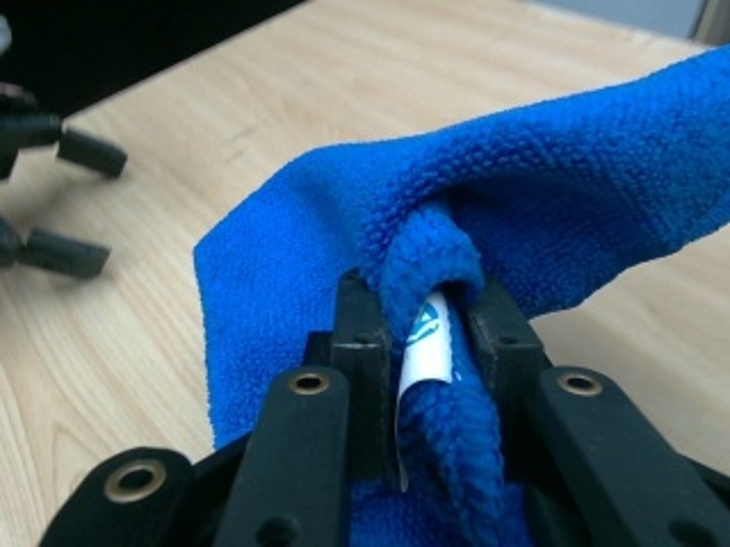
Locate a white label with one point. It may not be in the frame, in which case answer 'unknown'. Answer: (427, 343)
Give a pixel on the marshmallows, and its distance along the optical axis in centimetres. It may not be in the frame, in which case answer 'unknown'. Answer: unknown
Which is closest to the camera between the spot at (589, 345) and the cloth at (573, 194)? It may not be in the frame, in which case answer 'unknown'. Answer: The cloth at (573, 194)
